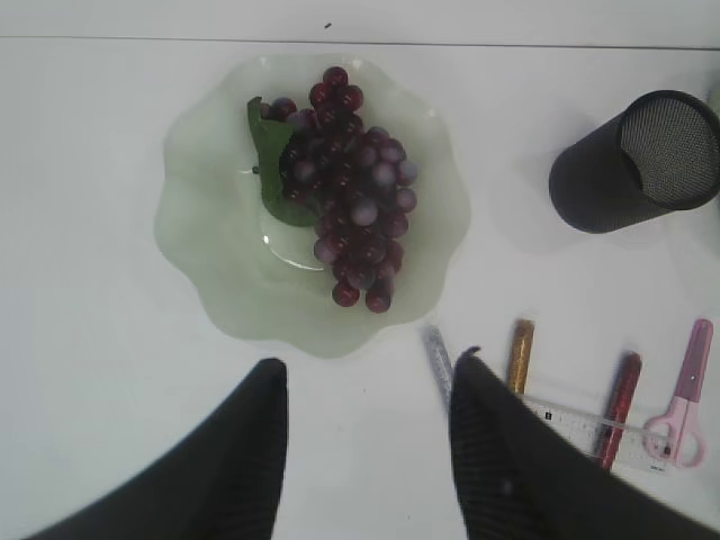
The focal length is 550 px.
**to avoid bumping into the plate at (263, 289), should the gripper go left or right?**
right

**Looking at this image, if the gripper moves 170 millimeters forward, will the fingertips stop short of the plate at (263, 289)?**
yes

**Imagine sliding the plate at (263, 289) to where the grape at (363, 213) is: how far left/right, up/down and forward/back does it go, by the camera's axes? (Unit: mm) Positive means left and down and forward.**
-74, -53, -54

